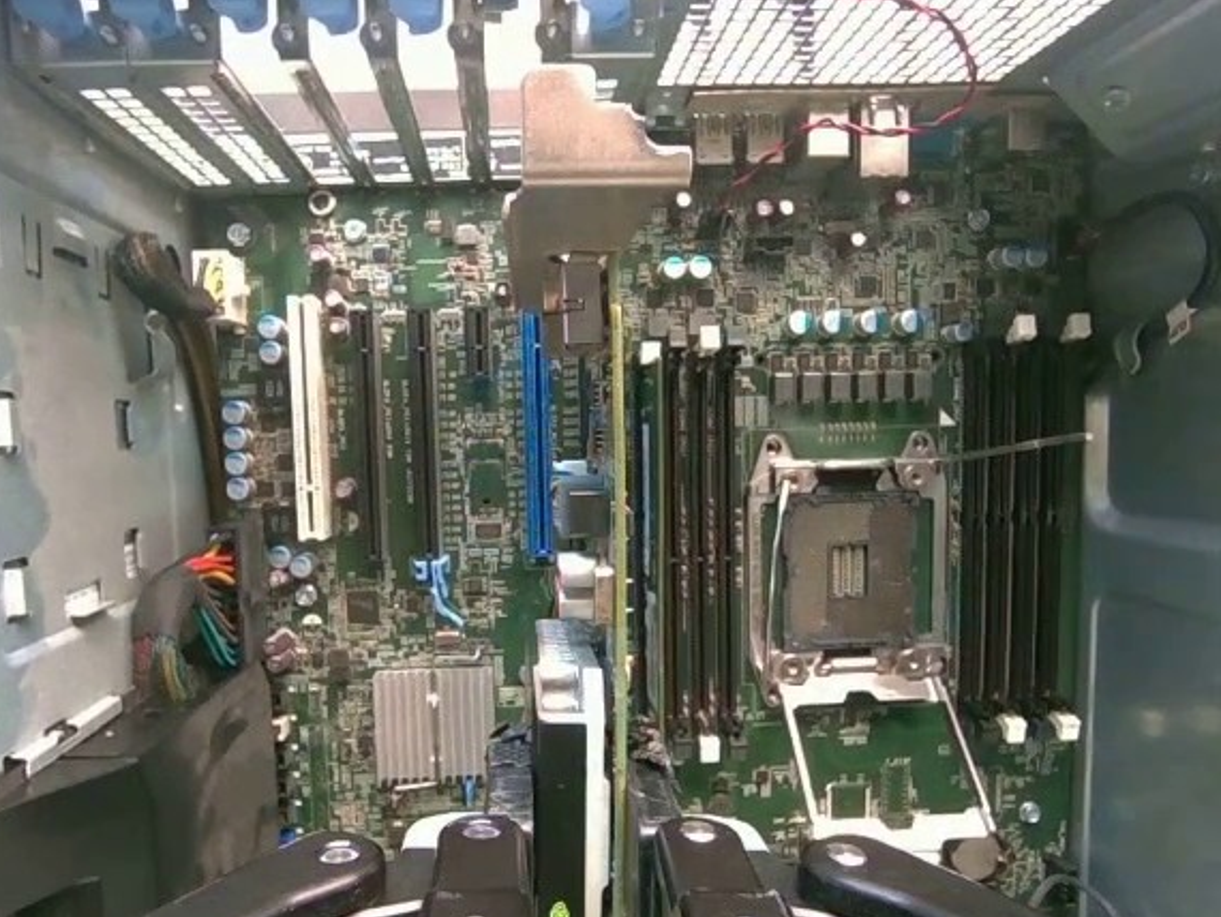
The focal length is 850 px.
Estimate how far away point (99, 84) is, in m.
0.203
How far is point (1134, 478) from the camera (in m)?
0.298
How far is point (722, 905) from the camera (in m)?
0.088
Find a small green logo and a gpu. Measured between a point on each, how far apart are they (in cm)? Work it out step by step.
Small green logo: pixel (560, 915), depth ≈ 12.8 cm
Gpu: pixel (575, 776), depth ≈ 12.8 cm
Gap in the image plane ≈ 2.2 cm
Depth gap = 12.8 - 12.8 = 0.0 cm
Total distance = √(gap in the image plane² + depth gap²) = √(2.2² + 0.0²) = 2.2 cm
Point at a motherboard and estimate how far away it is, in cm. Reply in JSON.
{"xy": [472, 478], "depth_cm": 31.3}
